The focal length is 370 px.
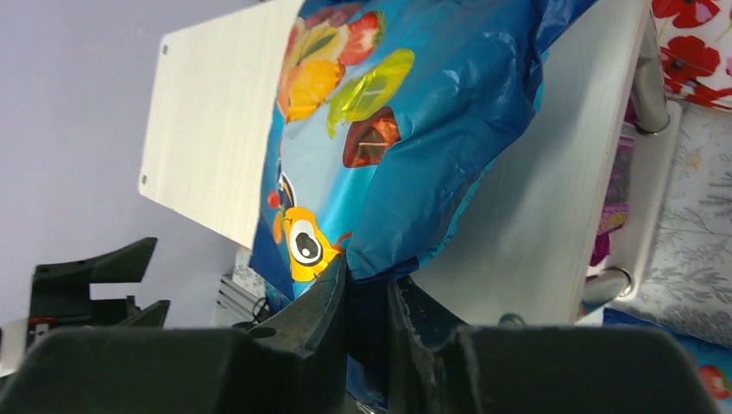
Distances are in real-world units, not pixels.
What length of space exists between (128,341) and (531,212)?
0.156m

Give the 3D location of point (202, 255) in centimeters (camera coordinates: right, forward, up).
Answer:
(-42.4, 94.3, -11.3)

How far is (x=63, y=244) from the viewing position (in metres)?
0.730

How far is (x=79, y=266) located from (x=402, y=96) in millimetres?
445

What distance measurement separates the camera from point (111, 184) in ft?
2.522

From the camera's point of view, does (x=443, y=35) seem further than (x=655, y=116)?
No

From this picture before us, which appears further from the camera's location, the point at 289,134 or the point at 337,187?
the point at 289,134

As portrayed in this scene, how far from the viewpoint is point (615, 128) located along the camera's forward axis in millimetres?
144

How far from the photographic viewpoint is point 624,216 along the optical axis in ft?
1.143

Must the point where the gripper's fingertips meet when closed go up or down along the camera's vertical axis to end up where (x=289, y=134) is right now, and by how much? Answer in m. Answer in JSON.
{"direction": "up", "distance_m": 0.051}

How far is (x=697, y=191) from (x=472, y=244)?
0.359 meters

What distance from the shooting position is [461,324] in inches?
3.09

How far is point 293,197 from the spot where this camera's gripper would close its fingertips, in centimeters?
3.9

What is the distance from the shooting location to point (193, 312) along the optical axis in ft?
3.151

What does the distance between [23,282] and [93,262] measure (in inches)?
18.20

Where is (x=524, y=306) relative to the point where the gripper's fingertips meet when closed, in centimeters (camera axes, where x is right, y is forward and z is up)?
(6.7, 0.9, -2.2)

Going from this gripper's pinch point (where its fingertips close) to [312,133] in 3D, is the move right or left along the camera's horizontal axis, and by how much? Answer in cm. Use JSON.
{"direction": "left", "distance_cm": 2.2}

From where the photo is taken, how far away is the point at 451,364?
38mm

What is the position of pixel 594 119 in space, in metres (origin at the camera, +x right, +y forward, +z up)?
(0.088, 0.145, 0.036)

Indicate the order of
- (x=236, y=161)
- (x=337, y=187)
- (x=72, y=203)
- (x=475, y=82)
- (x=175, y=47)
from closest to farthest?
(x=475, y=82) → (x=337, y=187) → (x=236, y=161) → (x=175, y=47) → (x=72, y=203)

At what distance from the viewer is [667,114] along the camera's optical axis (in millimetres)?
338

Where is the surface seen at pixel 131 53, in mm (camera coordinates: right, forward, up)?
(-482, 747, 319)

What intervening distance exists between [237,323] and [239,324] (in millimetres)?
51

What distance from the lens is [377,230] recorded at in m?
0.116

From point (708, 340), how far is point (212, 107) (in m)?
0.521

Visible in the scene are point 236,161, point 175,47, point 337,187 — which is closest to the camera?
point 337,187

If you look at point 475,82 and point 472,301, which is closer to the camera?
point 475,82
